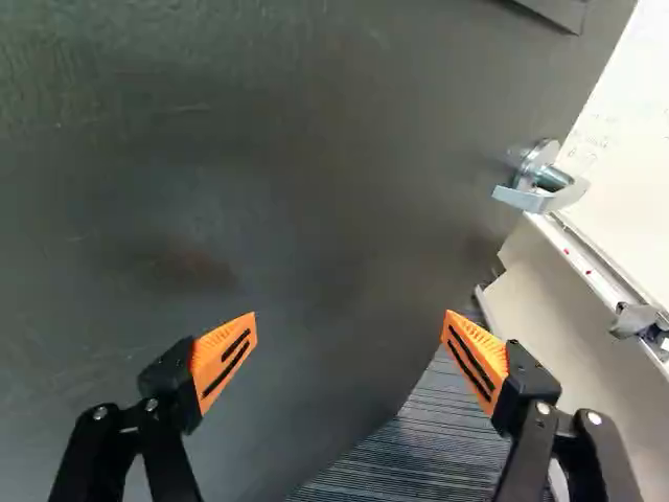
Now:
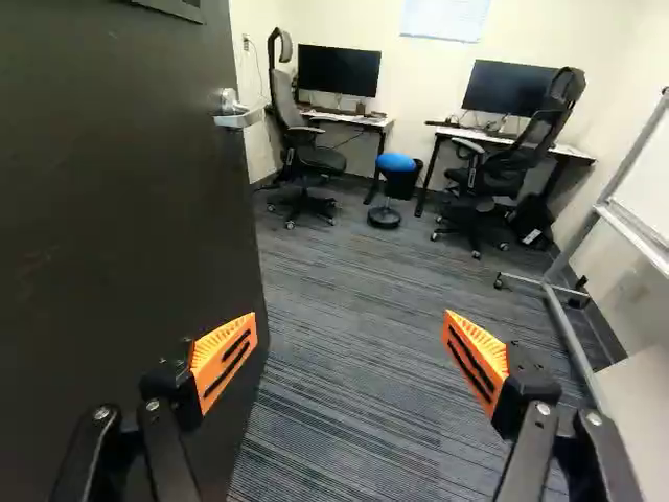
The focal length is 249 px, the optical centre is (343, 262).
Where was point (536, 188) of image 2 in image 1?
hidden
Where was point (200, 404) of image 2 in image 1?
on the gripper
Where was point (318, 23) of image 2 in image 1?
out of view
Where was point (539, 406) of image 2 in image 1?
on the gripper
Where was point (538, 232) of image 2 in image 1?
hidden
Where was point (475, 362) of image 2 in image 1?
on the gripper
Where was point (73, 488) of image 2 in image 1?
on the gripper
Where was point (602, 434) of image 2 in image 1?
on the gripper
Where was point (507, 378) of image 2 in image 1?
on the gripper
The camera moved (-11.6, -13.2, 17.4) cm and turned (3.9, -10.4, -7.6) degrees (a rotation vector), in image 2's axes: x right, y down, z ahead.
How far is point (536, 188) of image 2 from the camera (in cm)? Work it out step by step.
In image 1: hidden, so can't triangulate
Depth by eye ≈ 249.5 cm
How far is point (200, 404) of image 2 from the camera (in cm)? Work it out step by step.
In image 1: it moves with the camera, so can't triangulate
Depth by eye ≈ 12.1 cm
